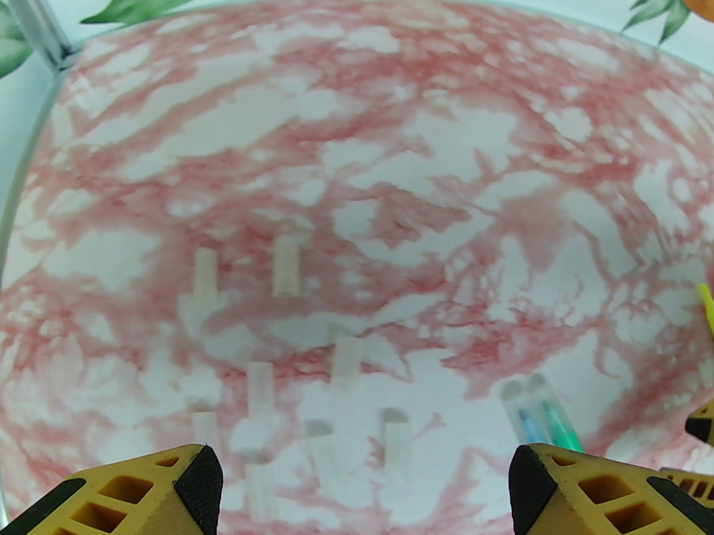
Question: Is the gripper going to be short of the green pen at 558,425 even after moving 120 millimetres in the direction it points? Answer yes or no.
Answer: No

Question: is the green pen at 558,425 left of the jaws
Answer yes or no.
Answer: No

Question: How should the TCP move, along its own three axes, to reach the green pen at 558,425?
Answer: 133 millimetres to the right; 105 millimetres down; 86 millimetres forward

